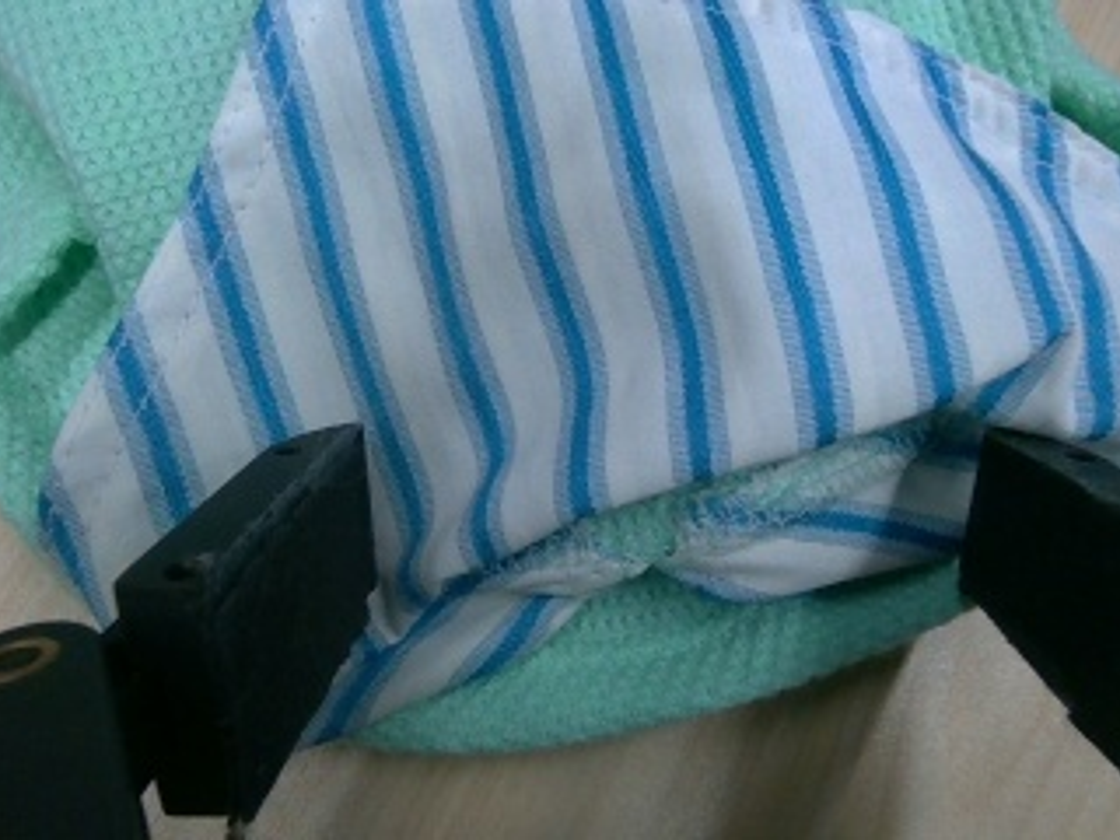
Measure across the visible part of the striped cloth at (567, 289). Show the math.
Real span: about 12.4 cm
Edges: (62, 439), (1086, 137)
Apparent span = sqrt((1086 - 62)^2 + (439 - 137)^2) = 1068 px
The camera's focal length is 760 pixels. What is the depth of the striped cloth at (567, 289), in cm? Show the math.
Distance = focal length * real span / apparent span = 760 * 12.4 / 1068 = 8.8 cm
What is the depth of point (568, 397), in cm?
8.6
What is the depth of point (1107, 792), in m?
0.11
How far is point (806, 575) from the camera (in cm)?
9.0
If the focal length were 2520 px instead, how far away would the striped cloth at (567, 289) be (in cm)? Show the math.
Distance = focal length * real span / apparent span = 2520 * 12.4 / 1068 = 29.3 cm
